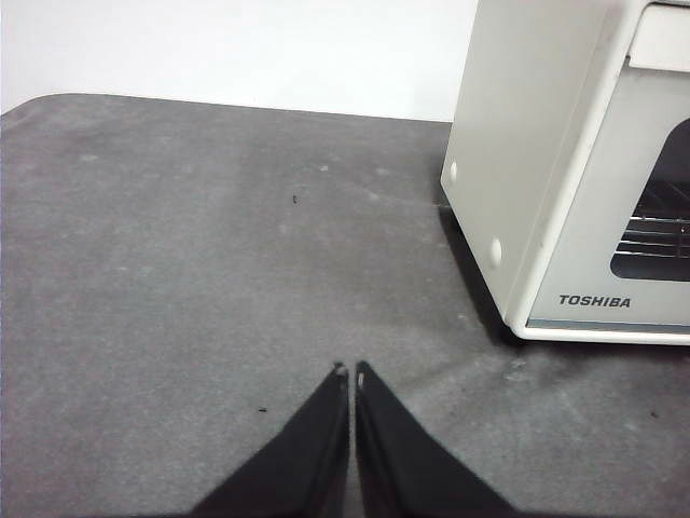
Is the spot at pixel (574, 292) or is the spot at pixel (24, 501) the farther one from the camera? Answer in a sentence.
Measured from the camera, the farther of the spot at pixel (574, 292) and the spot at pixel (24, 501) is the spot at pixel (574, 292).
Let me know the depth of the spot at pixel (389, 266). Answer in a sentence.
Judging by eye, the spot at pixel (389, 266) is 37.8 centimeters from the camera.
Looking at this photo, what's the depth of the spot at pixel (330, 490)? Answer in a sentence.
The spot at pixel (330, 490) has a depth from the camera of 8.5 centimeters.
distance from camera to the spot at pixel (576, 444)? Answer in a sentence.
The spot at pixel (576, 444) sits 25.4 centimeters from the camera.
is the spot at pixel (232, 62) nearer to camera compared to the spot at pixel (587, 433)
Write 1 for yes and 0 for no.
0
